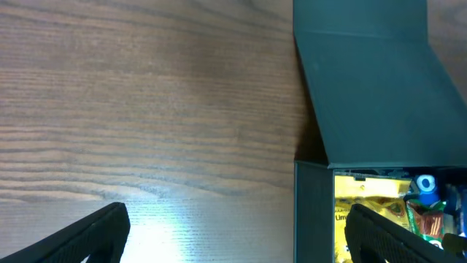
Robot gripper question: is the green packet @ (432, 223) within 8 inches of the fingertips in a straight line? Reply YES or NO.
NO.

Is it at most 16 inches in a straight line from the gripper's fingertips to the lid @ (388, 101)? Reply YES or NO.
YES.

